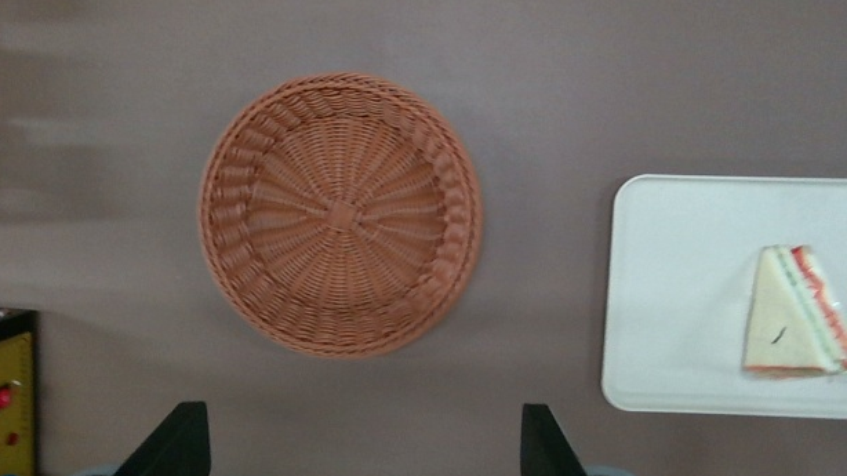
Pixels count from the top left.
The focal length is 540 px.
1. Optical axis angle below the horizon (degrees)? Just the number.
84
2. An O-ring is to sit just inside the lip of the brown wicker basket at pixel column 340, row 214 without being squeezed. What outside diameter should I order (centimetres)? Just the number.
28
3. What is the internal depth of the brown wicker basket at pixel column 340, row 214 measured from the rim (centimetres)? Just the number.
4
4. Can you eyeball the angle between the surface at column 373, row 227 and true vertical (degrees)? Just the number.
89
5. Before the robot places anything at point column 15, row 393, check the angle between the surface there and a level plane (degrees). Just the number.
90
